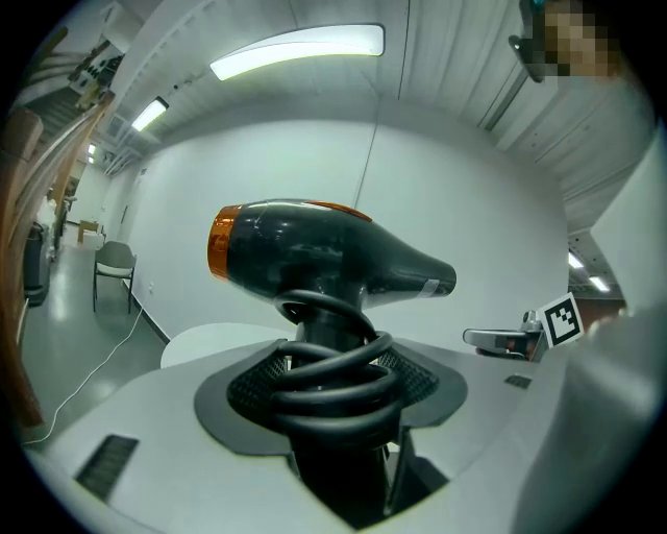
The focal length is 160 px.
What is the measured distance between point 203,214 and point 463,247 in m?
1.77

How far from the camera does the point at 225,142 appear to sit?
1.04 metres

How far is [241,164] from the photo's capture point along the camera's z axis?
97.6cm

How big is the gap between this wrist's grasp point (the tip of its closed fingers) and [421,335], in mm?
826

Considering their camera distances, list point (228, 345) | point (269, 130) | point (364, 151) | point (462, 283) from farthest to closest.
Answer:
1. point (269, 130)
2. point (364, 151)
3. point (462, 283)
4. point (228, 345)

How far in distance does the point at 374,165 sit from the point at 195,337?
125.8 cm

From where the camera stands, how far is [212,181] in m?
1.01

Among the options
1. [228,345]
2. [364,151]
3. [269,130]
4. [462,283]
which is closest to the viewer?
[228,345]

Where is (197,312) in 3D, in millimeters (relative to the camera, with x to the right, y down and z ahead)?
(-1003, 345, 922)

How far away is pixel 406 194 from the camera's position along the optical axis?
2.619ft

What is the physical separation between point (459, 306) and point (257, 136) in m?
1.83

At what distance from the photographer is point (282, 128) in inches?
37.83

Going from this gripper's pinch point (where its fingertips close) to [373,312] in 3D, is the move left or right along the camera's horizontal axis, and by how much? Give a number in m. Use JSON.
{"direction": "right", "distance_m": 0.195}

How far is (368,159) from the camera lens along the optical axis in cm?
84.5

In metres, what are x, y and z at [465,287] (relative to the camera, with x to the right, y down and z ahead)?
(0.721, 0.119, 0.713)

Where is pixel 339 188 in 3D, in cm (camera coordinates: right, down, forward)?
(3.2, -44.5, 84.9)

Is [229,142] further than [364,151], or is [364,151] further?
[229,142]

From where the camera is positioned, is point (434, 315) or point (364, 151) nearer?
point (434, 315)

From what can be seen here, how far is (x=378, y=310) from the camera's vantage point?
2.519 ft

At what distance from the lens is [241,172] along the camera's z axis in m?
0.97

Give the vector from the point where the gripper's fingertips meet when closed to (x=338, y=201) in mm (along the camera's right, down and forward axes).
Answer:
(17, -410, 733)

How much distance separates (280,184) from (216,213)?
542 mm

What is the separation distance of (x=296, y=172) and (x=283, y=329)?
94.8cm

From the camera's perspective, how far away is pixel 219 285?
90.8cm

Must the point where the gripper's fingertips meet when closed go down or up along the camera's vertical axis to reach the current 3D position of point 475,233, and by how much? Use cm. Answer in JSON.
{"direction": "up", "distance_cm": 24.4}

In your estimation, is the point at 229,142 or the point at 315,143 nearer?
the point at 315,143

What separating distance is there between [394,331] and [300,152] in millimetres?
1228
